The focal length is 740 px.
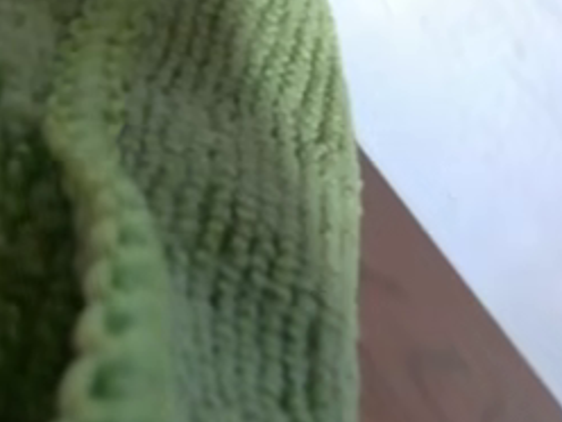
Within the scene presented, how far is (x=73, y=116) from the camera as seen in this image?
0.244 feet

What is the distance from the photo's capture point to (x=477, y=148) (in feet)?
1.746

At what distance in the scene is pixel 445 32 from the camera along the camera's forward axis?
0.454 meters

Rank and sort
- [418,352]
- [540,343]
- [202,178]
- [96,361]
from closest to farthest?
[96,361] → [202,178] → [418,352] → [540,343]

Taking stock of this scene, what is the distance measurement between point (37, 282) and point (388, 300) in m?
0.482

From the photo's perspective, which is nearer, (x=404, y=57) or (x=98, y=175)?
(x=98, y=175)

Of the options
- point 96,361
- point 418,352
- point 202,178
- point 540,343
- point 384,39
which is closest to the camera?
point 96,361

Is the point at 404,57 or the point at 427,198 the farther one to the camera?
the point at 427,198

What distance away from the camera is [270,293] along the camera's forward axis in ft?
0.274

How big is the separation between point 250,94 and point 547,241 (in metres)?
0.557

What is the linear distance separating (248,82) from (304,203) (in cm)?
1.7

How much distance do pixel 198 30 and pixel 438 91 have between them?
422 millimetres

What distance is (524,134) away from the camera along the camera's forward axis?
0.518m

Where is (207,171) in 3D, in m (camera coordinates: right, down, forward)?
(-0.009, -0.005, 0.085)

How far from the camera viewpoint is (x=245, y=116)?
92 millimetres

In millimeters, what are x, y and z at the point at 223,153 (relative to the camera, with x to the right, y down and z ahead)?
(-7, -7, 87)

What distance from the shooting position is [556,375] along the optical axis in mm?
784

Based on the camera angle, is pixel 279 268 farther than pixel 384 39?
No

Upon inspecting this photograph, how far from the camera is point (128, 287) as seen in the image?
6.7cm

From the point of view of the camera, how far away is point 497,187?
22.19 inches

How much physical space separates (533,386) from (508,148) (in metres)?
0.328

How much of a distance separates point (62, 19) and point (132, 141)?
16 millimetres

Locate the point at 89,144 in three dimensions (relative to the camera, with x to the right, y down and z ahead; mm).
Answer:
(-20, -7, 74)
